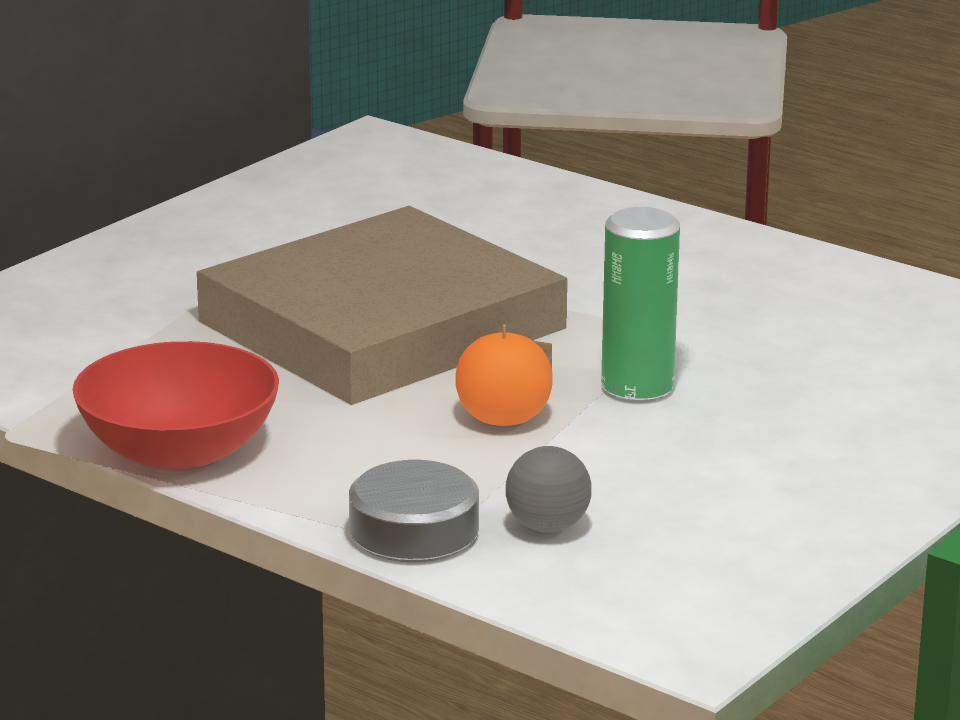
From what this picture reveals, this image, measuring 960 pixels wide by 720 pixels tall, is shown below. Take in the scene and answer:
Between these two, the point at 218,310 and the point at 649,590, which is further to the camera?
the point at 218,310

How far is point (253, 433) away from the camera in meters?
1.889

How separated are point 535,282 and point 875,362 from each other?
0.261 metres

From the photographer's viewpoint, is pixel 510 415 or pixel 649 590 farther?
pixel 510 415

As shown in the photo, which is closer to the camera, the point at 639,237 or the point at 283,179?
the point at 639,237

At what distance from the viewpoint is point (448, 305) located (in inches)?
80.45

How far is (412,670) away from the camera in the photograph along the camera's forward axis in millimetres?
3333

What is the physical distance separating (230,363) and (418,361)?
144mm

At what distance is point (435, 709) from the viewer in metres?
3.255

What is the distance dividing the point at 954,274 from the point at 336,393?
8.484 ft

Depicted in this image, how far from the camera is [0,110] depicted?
227.0 centimetres

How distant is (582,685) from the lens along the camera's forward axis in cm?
168.4

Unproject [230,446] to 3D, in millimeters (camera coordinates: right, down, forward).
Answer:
(-169, 59, 1874)

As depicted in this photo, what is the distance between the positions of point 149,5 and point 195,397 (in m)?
0.539

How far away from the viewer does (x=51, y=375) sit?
203.2 centimetres

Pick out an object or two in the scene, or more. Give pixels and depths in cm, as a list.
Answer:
- bowl (176, 401): 196.3 cm

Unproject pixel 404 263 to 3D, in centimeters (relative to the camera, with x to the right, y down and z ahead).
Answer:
(-5.8, -7.4, 211.5)

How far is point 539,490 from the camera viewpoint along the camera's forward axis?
1.785 meters
